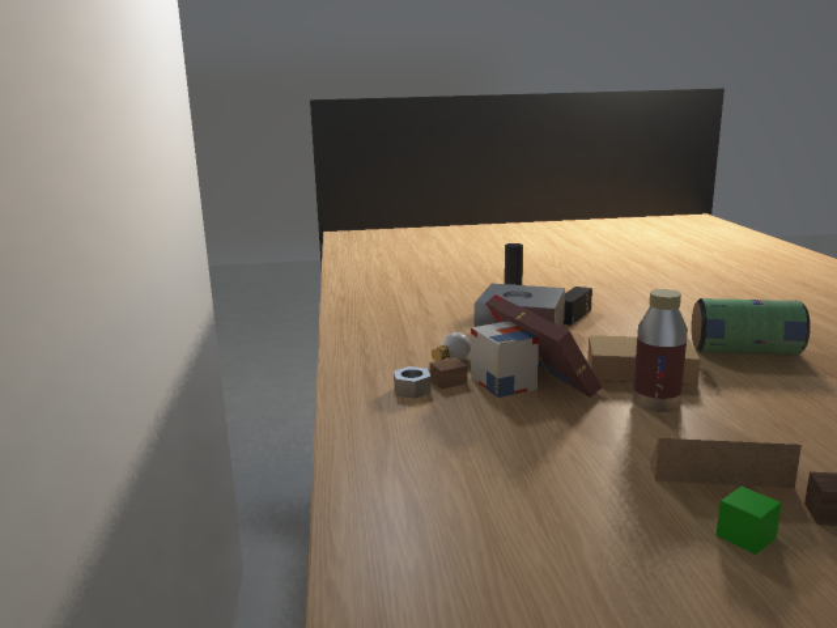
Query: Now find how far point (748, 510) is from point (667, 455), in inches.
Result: approx. 4 inches
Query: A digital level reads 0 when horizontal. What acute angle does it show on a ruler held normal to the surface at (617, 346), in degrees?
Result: approx. 90 deg
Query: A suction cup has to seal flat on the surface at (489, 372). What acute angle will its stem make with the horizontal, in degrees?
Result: approx. 0 deg
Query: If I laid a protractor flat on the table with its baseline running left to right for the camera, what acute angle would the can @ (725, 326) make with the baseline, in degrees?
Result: approx. 9 deg
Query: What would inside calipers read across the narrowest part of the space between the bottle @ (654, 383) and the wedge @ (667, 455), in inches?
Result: approx. 4 inches
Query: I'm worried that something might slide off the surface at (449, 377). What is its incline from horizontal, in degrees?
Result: approx. 89 deg
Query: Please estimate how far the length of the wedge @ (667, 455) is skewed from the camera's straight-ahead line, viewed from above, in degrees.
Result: approx. 81 deg
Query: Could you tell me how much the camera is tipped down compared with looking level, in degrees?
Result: approx. 18 deg
